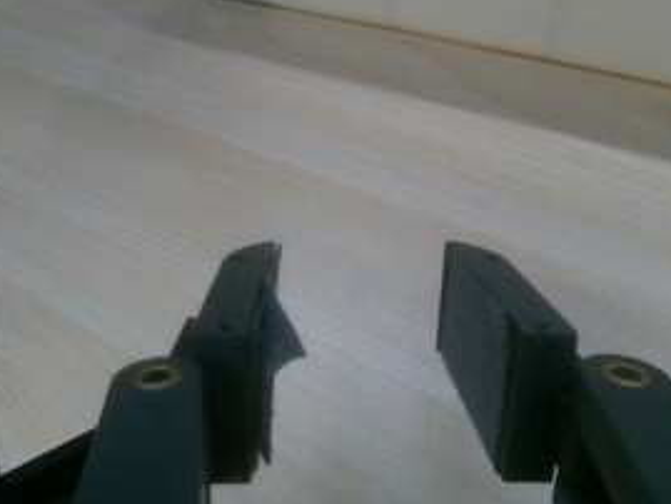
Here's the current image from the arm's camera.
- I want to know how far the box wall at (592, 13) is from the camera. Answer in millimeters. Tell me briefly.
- I'd estimate 165 mm.
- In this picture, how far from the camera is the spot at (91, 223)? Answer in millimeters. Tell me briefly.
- Looks like 189 mm.
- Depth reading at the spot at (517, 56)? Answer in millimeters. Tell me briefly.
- That's 193 mm.
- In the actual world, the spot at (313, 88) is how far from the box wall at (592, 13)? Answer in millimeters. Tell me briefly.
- Just about 95 mm.
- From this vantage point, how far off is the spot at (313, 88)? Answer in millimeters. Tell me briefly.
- The camera is 204 mm from the spot at (313, 88).
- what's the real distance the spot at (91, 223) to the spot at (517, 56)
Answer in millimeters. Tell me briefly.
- About 162 mm apart.
